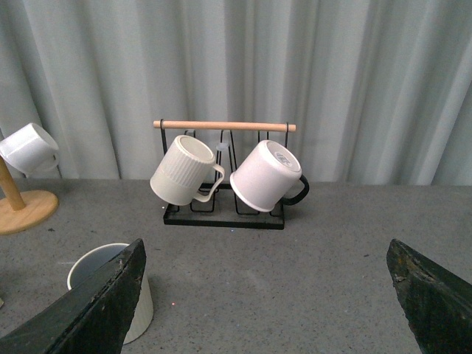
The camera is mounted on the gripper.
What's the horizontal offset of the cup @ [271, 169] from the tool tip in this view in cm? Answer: 4.3 to the right
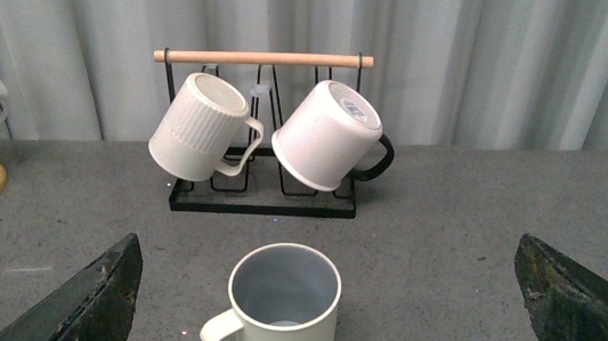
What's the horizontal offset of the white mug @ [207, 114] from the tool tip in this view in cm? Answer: 8.6 to the left
